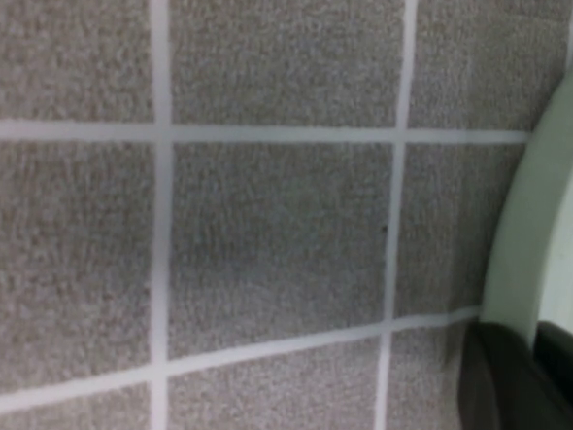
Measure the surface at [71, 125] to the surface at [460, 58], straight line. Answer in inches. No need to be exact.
Best guess: 3 in.
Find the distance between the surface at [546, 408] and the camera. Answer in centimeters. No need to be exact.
The camera is 8 cm from the surface at [546, 408].
